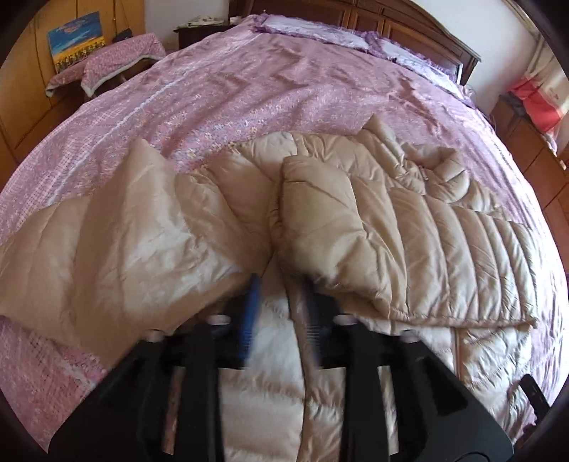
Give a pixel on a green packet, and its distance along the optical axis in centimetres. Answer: I don't see any green packet in this image.
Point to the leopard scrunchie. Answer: This photo doesn't show any leopard scrunchie.
Straight-line distance, the pink bedspread at pixel [248, 99] to point [338, 97]? Answer: Roughly 17.5 centimeters.
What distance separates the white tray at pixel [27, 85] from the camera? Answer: I don't see any white tray in this image.
i need the depth for point [323, 81] Answer: Depth: 41.4 centimeters.
